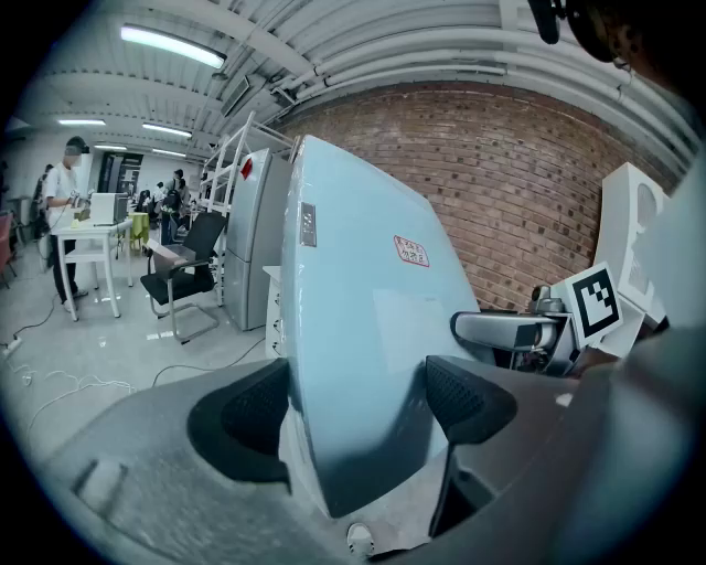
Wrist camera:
How far is the surface at <254, 296> from where the picture was taken (centimetres)? Answer: It's about 128.7 cm away.
quick q: the surface at <365, 277> farther from cam than the surface at <269, 162>? Yes or no? Answer: No.
Is the surface at <218, 341> less than 190 cm away from where the picture was taken? Yes or no? Answer: Yes.
What's the distance from my viewpoint to the surface at <321, 266> (centimetres)? Answer: About 8.4 cm.
Depth of the surface at <267, 284> from the viewer (centimetres)? Answer: About 136.2 cm from the camera.
How far does the camera sit from the surface at <416, 381> (centimetres)? Answer: Roughly 8.1 cm from the viewpoint.
